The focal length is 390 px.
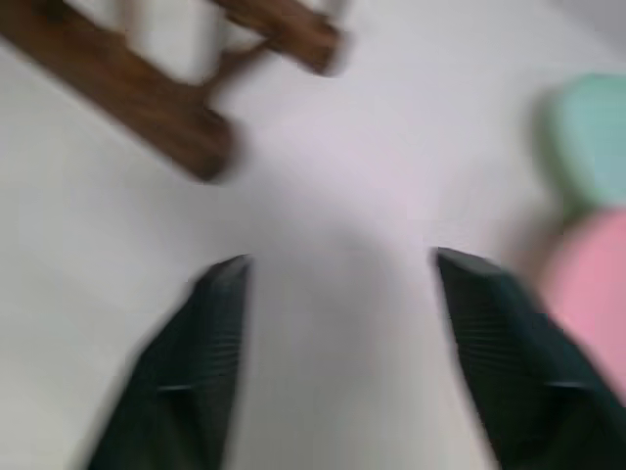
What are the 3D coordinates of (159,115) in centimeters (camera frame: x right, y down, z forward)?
(-6.1, -4.9, 15.9)

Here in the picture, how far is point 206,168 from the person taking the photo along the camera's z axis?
0.533 feet

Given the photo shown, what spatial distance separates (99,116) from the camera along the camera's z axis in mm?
163

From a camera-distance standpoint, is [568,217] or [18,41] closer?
[18,41]

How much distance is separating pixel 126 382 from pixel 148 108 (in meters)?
0.127

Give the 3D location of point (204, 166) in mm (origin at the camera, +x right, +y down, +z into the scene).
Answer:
(-43, -28, 162)

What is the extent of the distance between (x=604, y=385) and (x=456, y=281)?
0.033 meters

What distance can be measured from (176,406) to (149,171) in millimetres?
120

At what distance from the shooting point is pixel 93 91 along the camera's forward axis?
0.162 m

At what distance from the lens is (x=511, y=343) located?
0.066 metres

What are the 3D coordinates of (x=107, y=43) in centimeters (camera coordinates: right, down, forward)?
(-8.5, -8.1, 16.2)

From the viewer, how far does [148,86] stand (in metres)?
0.159

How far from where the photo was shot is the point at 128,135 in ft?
0.536

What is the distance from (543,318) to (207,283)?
0.208ft

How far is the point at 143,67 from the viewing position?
160mm

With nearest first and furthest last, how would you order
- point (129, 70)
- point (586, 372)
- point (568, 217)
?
point (586, 372), point (129, 70), point (568, 217)

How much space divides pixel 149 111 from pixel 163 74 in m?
0.017

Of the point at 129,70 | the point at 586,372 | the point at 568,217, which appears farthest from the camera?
the point at 568,217

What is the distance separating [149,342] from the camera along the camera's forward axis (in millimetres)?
71

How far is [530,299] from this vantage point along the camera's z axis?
0.073 meters

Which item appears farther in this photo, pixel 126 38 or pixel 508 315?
pixel 126 38

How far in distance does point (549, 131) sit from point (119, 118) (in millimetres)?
263
